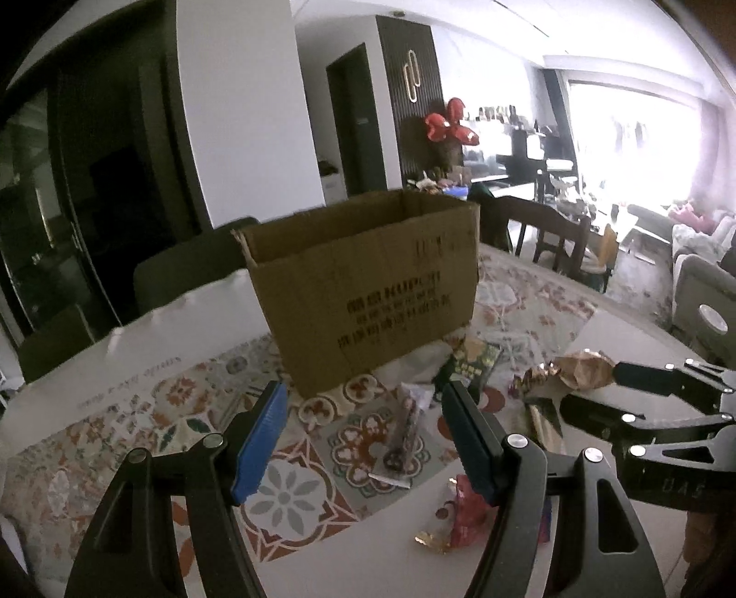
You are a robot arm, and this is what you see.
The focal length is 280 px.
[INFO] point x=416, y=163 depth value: 238.2 centimetres
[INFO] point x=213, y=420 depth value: 26.3 centimetres
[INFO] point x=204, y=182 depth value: 103.6 centimetres
